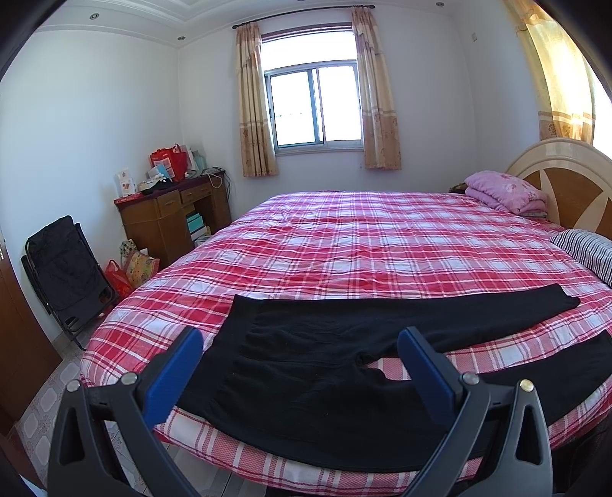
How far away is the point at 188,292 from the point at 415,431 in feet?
1.72

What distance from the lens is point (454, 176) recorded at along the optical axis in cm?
193.3

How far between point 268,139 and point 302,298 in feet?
7.25

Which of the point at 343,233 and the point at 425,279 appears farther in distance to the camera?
the point at 343,233

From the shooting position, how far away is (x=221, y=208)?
2.48 m

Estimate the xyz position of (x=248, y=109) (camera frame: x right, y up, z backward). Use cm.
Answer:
(-52.7, 159.6, -204.9)

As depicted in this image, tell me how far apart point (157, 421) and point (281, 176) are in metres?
2.56

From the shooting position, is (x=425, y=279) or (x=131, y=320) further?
(x=425, y=279)

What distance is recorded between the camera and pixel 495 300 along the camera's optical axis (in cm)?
37.3

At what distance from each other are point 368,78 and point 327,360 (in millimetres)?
2397

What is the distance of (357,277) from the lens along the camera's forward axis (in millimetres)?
541

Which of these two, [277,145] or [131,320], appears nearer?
[131,320]

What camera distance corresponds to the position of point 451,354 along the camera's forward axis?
0.30m

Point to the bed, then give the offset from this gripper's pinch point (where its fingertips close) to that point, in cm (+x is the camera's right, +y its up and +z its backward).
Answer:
(383, 245), offset (26.4, 8.3, -56.7)

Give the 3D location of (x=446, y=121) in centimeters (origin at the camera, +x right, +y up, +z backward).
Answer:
(151.7, 142.6, -171.7)

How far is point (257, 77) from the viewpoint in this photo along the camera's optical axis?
1895mm

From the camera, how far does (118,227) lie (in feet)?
5.47

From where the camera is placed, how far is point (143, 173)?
189.5cm
